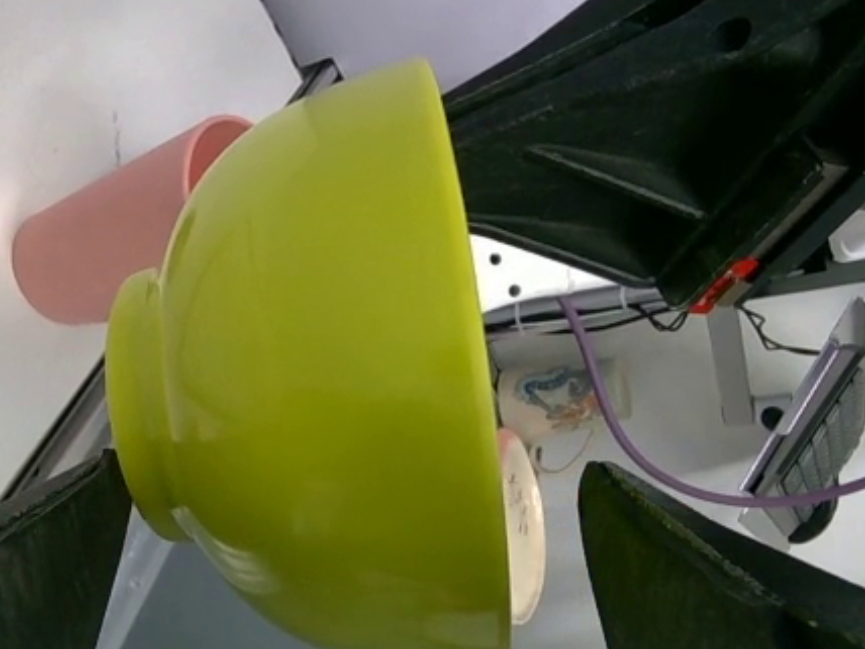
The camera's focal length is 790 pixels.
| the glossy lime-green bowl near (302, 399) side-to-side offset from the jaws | left by 0.4 centimetres |
